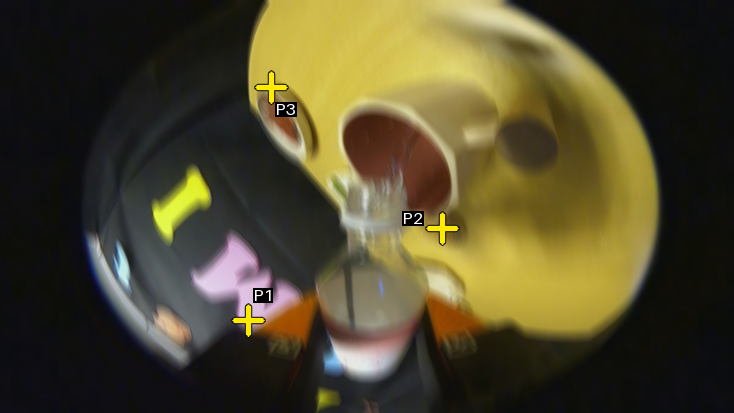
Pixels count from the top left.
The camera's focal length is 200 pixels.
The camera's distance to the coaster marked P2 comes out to 28.3 cm.
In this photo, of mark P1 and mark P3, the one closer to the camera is mark P3.
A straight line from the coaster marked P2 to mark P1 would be 73.2 cm long.
